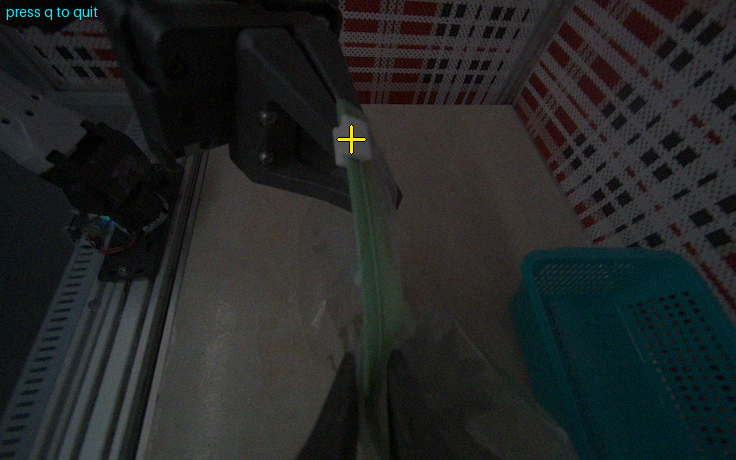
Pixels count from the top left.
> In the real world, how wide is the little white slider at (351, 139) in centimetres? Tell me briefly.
About 1.3cm, judging by the image.
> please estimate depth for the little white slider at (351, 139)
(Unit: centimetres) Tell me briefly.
9.1cm, roughly.
